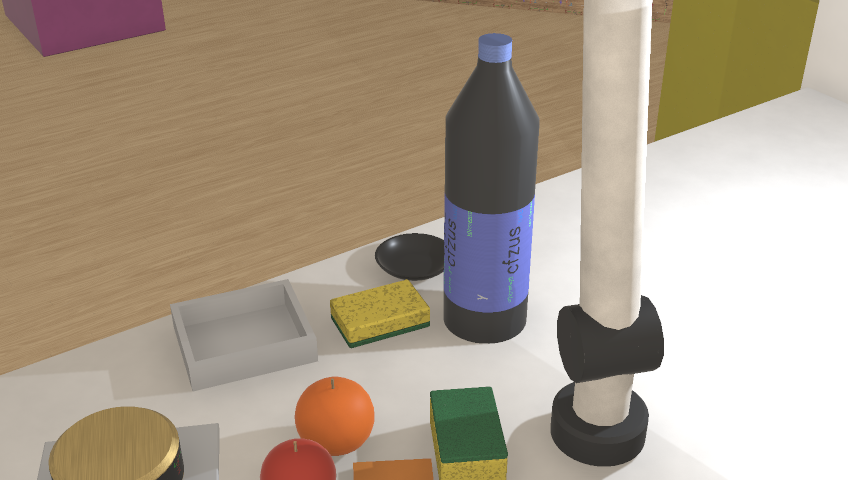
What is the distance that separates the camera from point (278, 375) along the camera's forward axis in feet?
3.291

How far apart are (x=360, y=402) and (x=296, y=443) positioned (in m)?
0.079

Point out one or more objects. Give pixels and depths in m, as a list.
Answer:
- bowl (411, 256): 1.172 m
- tray (243, 334): 1.053 m

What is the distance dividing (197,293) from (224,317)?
1531 mm

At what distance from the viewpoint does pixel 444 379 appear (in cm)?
99.8

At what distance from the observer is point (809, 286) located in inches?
44.40

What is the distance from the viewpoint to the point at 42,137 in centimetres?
328.4

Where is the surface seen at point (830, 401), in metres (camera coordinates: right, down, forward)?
(0.386, 0.153, 0.970)

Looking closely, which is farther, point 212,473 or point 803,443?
point 803,443

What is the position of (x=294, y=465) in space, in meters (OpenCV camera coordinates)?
(-0.104, 0.182, 0.825)

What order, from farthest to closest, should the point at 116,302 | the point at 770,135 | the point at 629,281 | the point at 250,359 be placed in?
1. the point at 116,302
2. the point at 770,135
3. the point at 250,359
4. the point at 629,281

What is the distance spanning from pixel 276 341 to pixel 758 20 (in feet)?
5.252

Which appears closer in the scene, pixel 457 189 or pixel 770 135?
pixel 457 189

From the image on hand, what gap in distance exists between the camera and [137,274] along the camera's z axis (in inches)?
103.75

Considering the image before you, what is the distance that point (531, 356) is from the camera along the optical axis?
3.369 feet

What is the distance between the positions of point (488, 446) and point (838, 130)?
2.801ft

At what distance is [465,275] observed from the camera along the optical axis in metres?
1.006

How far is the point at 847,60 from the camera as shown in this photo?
1.497 meters
